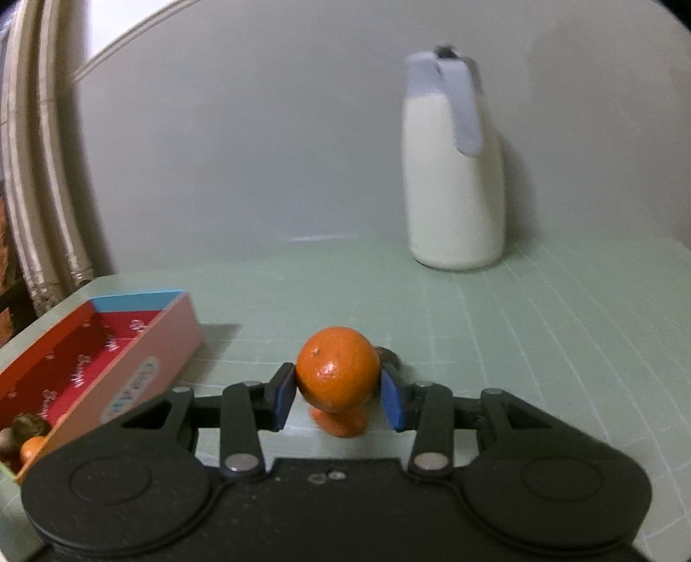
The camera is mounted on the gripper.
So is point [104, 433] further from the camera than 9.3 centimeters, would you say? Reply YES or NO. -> NO.
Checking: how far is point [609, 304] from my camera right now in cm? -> About 25.1 centimeters from the camera.
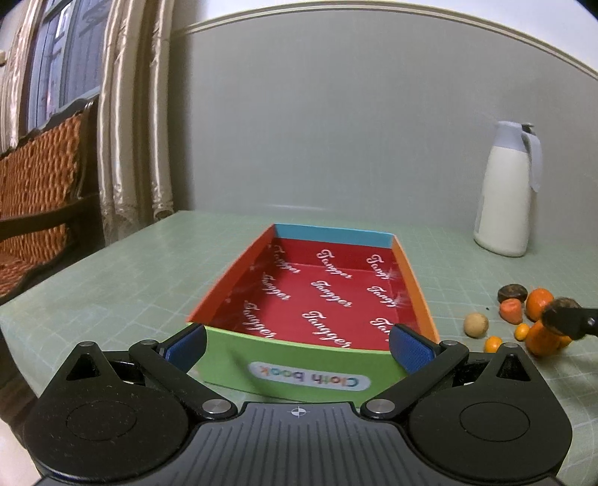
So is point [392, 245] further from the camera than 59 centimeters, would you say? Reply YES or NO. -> NO.
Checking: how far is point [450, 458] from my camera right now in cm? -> About 3.9 centimeters from the camera.
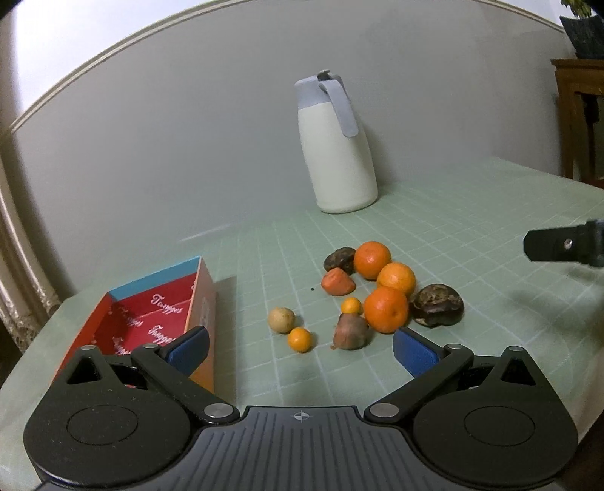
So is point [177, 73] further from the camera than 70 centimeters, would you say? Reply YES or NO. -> NO.
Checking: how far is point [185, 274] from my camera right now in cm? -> About 36.9 centimeters from the camera.
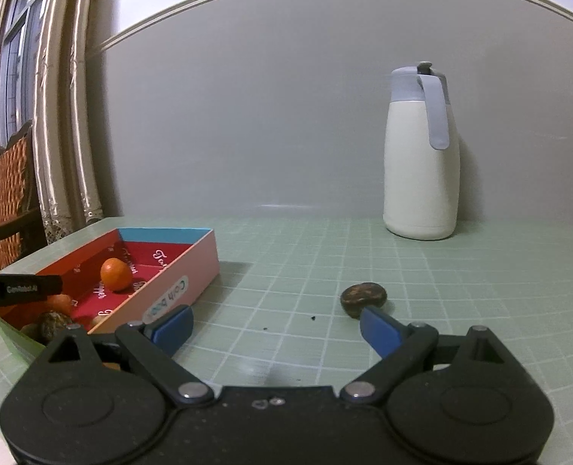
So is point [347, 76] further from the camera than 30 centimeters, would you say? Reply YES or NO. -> YES.
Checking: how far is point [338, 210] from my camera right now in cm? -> About 56.9 centimeters from the camera.
